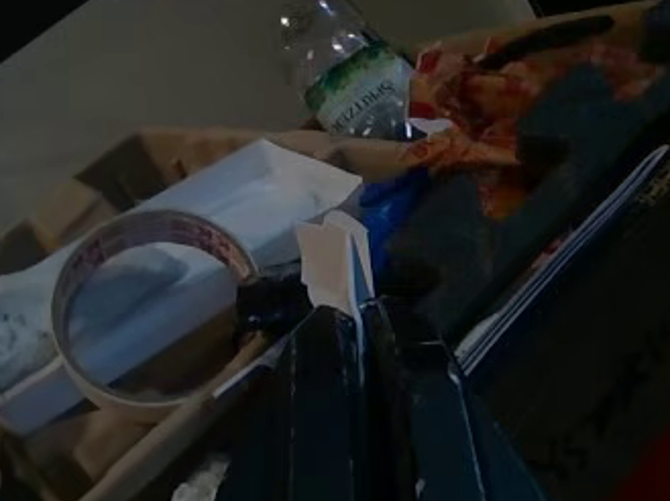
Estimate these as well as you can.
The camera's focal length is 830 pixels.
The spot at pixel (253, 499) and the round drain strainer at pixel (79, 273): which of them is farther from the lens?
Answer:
The camera can't see the round drain strainer from here.
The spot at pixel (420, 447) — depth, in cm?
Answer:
7.7 cm
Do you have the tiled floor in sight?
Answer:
no
